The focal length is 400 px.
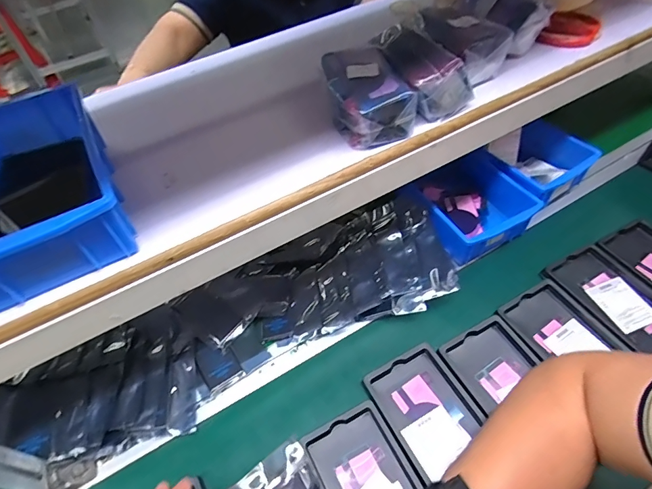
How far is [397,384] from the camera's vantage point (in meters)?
0.469

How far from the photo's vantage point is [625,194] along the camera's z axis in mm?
678

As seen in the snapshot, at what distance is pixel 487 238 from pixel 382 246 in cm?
14.0

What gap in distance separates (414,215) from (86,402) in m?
0.465

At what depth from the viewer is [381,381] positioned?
46.6cm

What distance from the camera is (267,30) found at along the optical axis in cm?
95.0

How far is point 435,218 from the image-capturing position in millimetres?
558

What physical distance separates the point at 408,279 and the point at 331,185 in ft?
0.660

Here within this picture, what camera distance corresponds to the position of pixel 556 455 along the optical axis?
1.003 ft

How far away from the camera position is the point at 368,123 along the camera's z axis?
0.367m

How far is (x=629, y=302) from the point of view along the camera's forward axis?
516 mm

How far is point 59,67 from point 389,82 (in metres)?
2.539

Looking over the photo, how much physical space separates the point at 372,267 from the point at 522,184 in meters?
0.252

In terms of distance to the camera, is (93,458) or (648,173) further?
(648,173)

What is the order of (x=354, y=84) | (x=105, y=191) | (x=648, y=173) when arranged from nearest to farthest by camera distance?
(x=105, y=191)
(x=354, y=84)
(x=648, y=173)

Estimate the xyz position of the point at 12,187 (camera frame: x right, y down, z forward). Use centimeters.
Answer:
(-49.0, -8.9, 63.3)

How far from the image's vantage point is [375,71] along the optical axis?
0.381m

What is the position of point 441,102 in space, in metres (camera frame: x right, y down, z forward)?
(0.113, -0.139, 0.394)

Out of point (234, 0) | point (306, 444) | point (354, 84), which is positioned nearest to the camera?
point (354, 84)

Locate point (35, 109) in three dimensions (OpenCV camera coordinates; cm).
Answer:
(-27.6, -12.9, 38.4)

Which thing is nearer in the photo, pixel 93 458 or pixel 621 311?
pixel 93 458

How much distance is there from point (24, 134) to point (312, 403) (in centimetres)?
40.5

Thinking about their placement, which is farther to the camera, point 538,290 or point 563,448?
point 538,290
